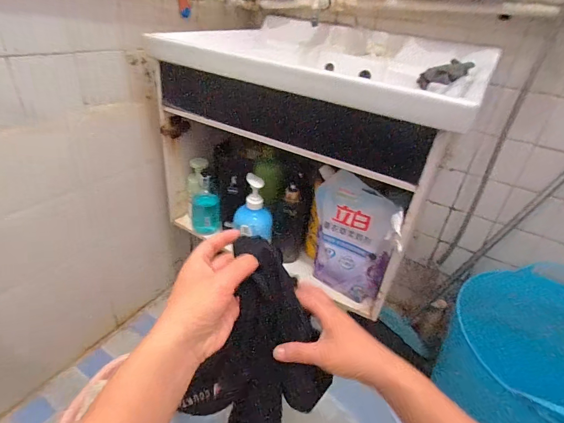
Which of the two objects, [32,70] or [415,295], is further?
[415,295]

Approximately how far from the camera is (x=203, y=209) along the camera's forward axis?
820mm

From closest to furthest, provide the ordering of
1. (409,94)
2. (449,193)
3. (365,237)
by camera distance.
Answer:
(409,94) < (365,237) < (449,193)

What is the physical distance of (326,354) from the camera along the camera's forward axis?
0.339 meters

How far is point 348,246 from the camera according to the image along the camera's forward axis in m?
0.657

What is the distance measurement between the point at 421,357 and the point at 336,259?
52.9 centimetres

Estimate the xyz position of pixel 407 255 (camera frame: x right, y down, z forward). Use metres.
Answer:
(0.411, 0.145, 1.079)

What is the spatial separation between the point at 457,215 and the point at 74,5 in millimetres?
1004

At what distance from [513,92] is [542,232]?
38.2cm

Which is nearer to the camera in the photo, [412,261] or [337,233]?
[337,233]

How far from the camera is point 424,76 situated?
67.8cm

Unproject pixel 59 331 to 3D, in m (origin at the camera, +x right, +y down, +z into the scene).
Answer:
(-0.557, 0.300, 0.824)

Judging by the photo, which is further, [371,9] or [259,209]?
[371,9]

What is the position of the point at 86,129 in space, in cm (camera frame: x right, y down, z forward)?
(-40.9, -17.1, 69.1)

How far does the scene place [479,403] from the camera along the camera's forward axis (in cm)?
83.1

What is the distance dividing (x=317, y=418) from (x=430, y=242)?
625 mm

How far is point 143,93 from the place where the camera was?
2.528ft

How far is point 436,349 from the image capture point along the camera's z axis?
3.073ft

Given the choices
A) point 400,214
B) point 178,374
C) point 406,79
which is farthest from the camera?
point 406,79

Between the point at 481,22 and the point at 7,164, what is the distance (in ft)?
3.363

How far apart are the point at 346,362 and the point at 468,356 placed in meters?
0.707

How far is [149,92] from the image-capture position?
2.565 feet

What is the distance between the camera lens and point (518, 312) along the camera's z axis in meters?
0.793
